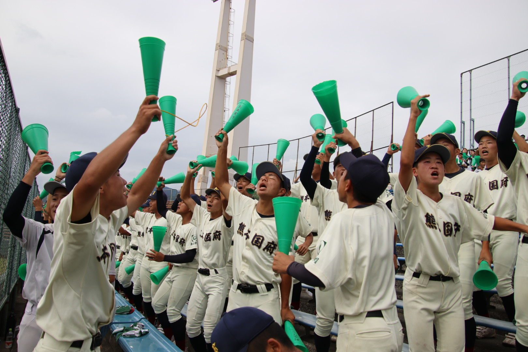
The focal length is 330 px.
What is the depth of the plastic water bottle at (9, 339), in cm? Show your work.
Edge pixels: (11, 328), (8, 348)
Actual span ≈ 32.1 cm
Span in the image = √((11 − 8)² + (348 − 328)²) = 20 px
Distance from the camera = focal length × actual span ÷ span in the image = 330 × 32.1 ÷ 20 = 529.6 cm
